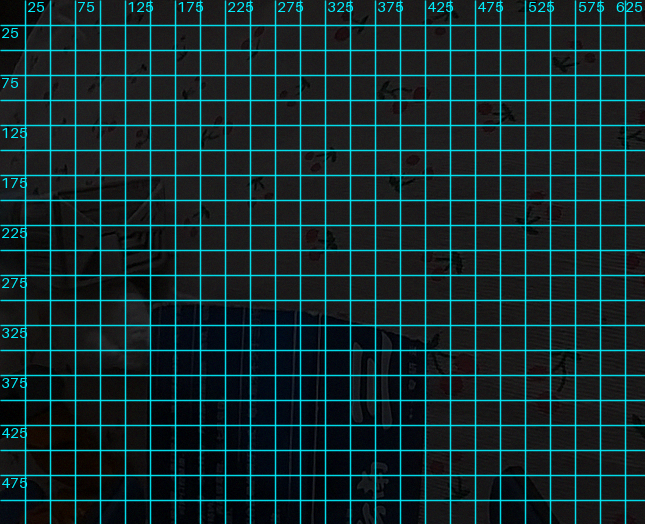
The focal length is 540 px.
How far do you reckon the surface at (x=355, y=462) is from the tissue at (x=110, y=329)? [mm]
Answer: approx. 103 mm
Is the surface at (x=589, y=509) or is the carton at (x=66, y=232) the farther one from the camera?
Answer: the carton at (x=66, y=232)
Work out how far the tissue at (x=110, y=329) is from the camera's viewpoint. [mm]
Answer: approx. 178 mm
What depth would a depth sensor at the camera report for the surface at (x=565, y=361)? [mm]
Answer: approx. 127 mm
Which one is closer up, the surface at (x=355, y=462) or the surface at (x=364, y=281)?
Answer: the surface at (x=355, y=462)
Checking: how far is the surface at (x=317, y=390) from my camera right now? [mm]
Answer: approx. 116 mm
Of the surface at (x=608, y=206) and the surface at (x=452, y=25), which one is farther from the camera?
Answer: the surface at (x=452, y=25)
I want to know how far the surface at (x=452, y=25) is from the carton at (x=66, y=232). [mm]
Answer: approx. 142 mm
